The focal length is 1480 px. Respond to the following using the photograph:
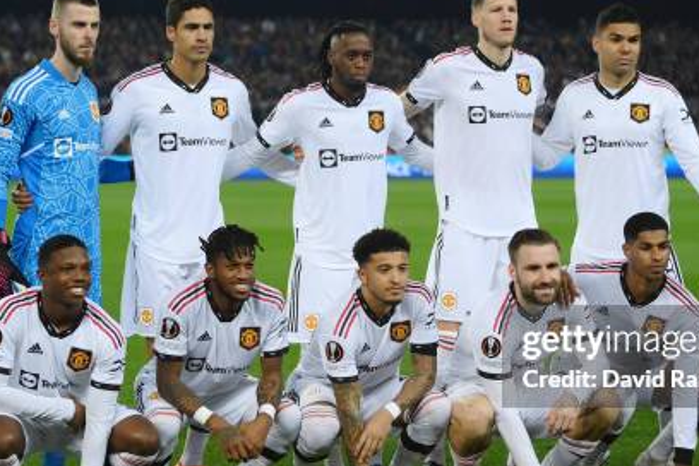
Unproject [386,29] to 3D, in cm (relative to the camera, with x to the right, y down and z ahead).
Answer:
(112, -614, 4474)

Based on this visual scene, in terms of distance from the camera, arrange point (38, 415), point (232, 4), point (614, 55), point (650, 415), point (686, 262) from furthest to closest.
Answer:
point (232, 4) → point (686, 262) → point (650, 415) → point (614, 55) → point (38, 415)

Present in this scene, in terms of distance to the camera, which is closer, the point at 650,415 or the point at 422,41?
the point at 650,415

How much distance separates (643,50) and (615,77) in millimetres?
36281

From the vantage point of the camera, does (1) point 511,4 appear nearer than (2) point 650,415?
Yes

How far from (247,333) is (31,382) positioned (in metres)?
0.99

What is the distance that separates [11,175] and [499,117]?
102 inches

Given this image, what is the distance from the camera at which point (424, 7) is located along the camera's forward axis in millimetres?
44947

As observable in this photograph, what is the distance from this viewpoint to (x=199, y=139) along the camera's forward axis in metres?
7.51

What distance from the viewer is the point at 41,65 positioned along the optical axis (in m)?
7.24

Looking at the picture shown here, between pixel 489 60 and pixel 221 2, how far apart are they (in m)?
36.4

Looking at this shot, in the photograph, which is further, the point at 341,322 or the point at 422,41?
the point at 422,41

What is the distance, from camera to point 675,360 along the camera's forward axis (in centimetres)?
697

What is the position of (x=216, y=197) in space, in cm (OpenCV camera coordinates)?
(-68, -18, 761)

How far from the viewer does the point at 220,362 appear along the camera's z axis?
681 cm

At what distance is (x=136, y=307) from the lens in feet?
24.9

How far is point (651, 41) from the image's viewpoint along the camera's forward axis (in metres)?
44.6

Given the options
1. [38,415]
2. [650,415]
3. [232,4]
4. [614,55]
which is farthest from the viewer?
[232,4]

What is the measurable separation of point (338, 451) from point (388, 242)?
116 centimetres

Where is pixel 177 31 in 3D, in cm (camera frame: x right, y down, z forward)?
(-87, -102, 751)

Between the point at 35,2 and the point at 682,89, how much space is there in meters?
18.7

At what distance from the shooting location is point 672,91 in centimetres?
803

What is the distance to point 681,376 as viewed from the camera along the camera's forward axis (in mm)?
6851
